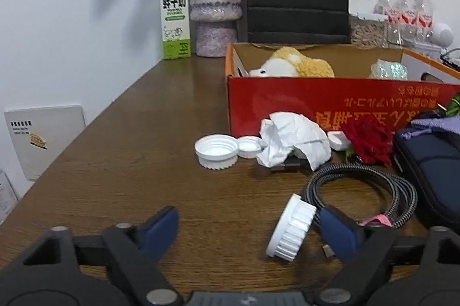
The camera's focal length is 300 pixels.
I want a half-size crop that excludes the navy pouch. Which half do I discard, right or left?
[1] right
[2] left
[1] right
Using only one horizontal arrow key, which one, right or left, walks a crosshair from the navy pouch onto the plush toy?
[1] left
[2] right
[1] left
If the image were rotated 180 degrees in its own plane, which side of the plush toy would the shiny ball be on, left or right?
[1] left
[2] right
[1] left
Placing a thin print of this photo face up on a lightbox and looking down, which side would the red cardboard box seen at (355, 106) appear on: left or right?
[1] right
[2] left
[1] right
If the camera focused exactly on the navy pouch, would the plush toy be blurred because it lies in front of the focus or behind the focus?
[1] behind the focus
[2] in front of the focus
[1] behind the focus
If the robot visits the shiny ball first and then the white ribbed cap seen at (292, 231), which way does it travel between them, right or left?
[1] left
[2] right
[1] left
